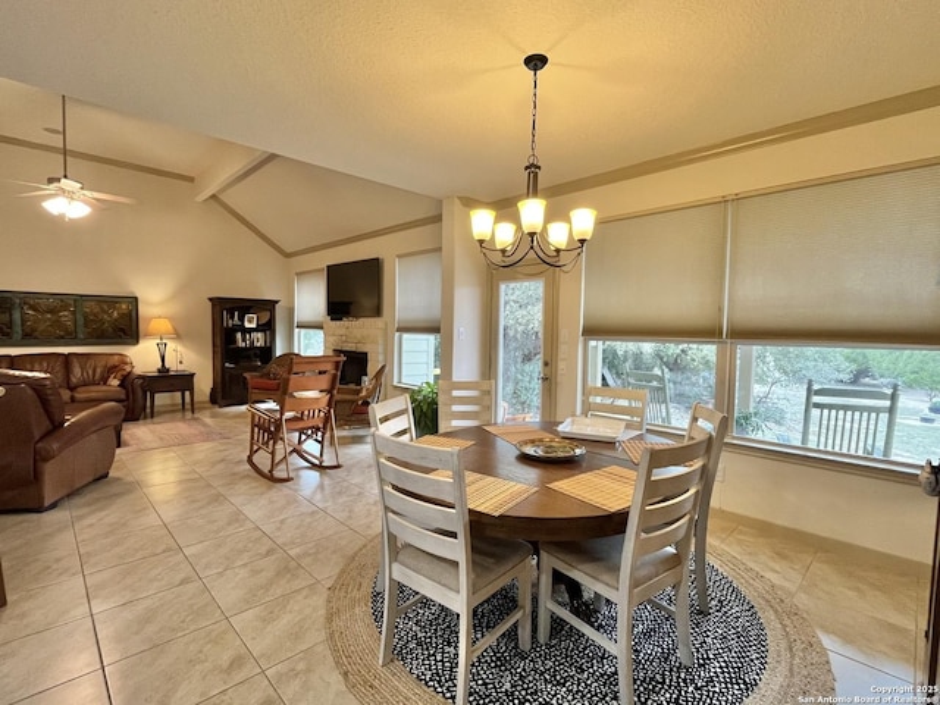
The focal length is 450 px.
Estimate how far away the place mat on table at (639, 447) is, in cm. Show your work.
Opposite edges: (625, 440), (674, 445)
Physical size: about 24.8 cm
Size in pixels = sqrt((674 - 625)^2 + (445 - 440)^2) = 49 px
Depth = focal length * physical size / size in pixels = 450 * 24.8 / 49 = 227.8 cm
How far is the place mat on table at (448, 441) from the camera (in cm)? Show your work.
Opposite edges: (416, 438), (472, 445)
Physical size: about 28.6 cm
Size in pixels = sqrt((472 - 416)^2 + (445 - 438)^2) = 56 px
Depth = focal length * physical size / size in pixels = 450 * 28.6 / 56 = 229.8 cm
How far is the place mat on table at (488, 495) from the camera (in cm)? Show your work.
Opposite edges: (428, 474), (527, 498)
Physical size: about 37.2 cm
Size in pixels = sqrt((527 - 428)^2 + (498 - 474)^2) = 102 px
Depth = focal length * physical size / size in pixels = 450 * 37.2 / 102 = 164.1 cm
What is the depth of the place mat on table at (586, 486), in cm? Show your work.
Opposite edges: (547, 485), (630, 504)
Physical size: about 32.7 cm
Size in pixels = sqrt((630 - 547)^2 + (504 - 485)^2) = 85 px
Depth = focal length * physical size / size in pixels = 450 * 32.7 / 85 = 173.1 cm
